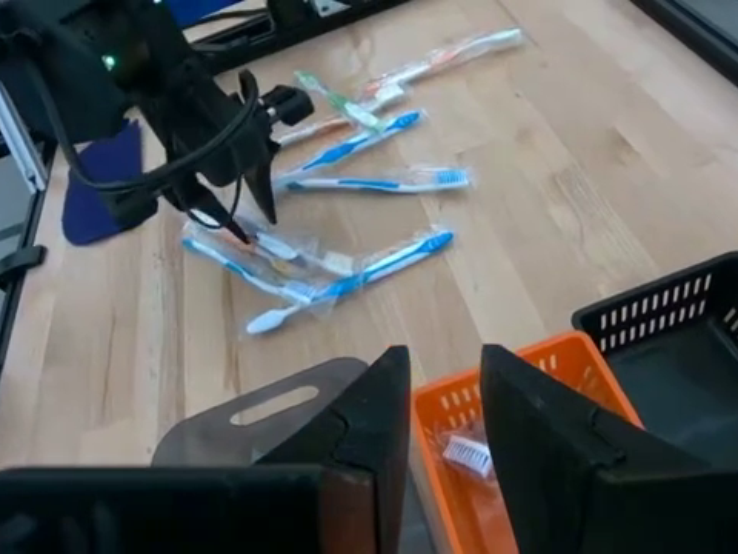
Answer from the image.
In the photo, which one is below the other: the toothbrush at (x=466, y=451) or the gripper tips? the toothbrush at (x=466, y=451)
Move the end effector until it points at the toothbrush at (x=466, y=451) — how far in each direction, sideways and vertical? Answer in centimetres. 3.2 centimetres to the right, then 14.0 centimetres down
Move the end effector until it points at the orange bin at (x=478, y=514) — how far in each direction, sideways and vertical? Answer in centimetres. 4.0 centimetres to the right, then 18.0 centimetres down
